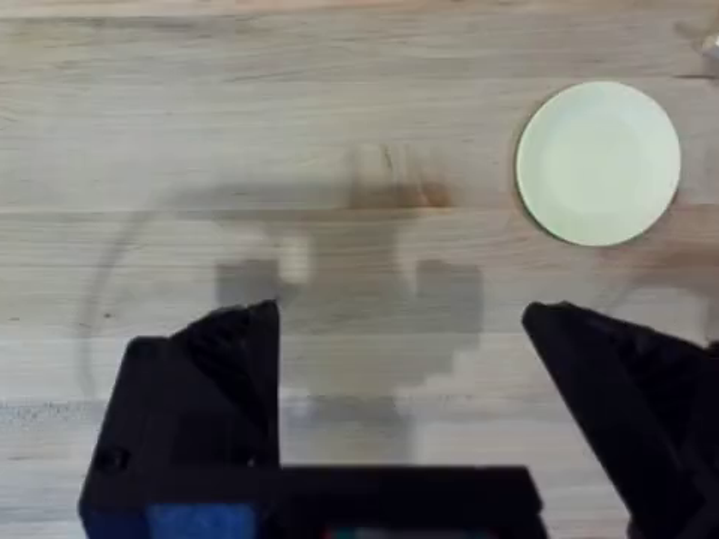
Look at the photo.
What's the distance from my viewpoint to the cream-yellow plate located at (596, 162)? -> 38.7 centimetres
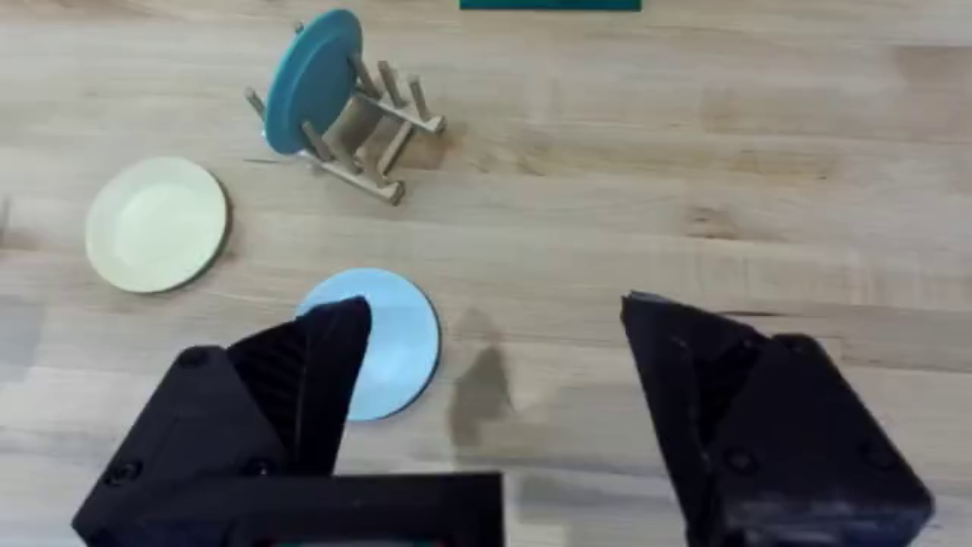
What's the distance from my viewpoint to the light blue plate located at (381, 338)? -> 41.9 centimetres
